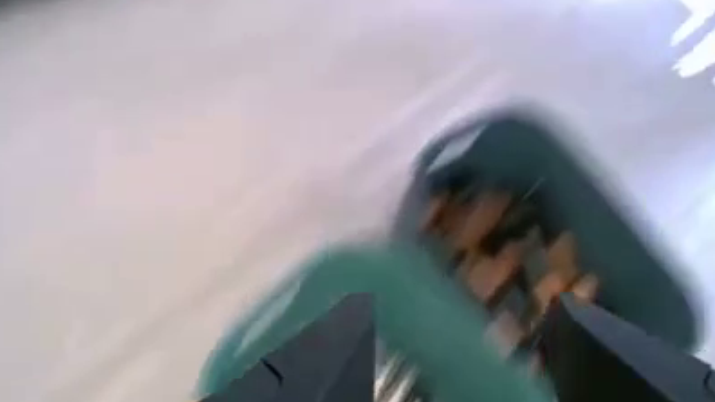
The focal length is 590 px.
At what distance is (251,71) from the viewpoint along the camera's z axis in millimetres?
342

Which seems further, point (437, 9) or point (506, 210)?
point (437, 9)

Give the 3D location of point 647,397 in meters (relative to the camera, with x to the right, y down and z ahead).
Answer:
(0.033, 0.022, 0.064)

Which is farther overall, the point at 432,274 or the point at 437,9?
the point at 437,9

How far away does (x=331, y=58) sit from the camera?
1.195ft

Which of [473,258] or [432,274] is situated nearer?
[432,274]

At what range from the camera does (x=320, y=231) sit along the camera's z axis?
305mm

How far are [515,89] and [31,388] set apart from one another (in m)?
0.325

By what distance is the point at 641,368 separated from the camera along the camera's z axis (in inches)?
2.74

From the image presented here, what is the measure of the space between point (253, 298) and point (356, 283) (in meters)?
0.055

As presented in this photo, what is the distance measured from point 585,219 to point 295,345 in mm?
271

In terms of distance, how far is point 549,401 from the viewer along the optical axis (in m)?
0.237

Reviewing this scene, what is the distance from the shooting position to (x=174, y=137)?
30.8 centimetres

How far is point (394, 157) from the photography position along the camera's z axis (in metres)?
0.342

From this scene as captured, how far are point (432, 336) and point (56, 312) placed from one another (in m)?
0.161

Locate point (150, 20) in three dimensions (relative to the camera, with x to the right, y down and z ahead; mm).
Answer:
(-116, -102, 339)

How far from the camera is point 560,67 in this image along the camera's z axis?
16.65 inches

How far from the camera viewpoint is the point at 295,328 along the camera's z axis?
0.251 metres

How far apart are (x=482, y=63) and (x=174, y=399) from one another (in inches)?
11.25

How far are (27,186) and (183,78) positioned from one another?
0.319 ft

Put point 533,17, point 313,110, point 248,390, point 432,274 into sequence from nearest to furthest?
point 248,390
point 432,274
point 313,110
point 533,17

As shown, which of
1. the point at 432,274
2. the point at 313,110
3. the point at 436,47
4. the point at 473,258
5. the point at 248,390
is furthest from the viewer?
the point at 436,47

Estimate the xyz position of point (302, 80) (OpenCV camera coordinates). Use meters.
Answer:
(-0.032, -0.071, 0.350)
